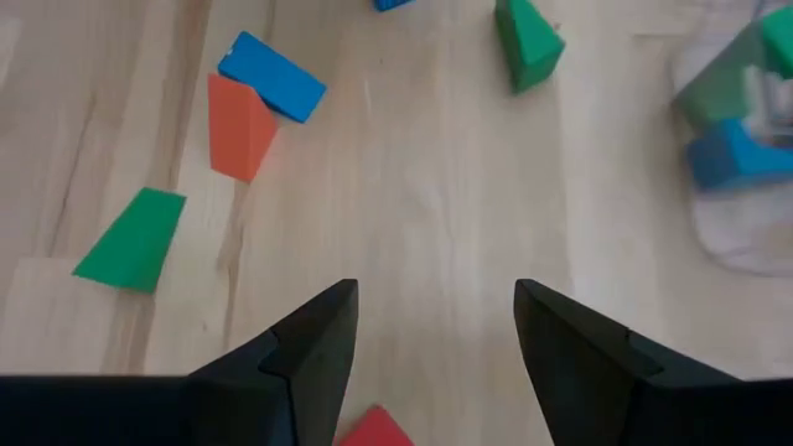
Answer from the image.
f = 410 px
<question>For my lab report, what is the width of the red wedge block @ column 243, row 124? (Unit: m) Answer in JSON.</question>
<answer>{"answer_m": 0.037}</answer>
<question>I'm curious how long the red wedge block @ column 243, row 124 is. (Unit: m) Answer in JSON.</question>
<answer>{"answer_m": 0.055}</answer>
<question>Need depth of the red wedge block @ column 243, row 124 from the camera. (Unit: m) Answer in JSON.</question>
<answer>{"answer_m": 0.225}</answer>
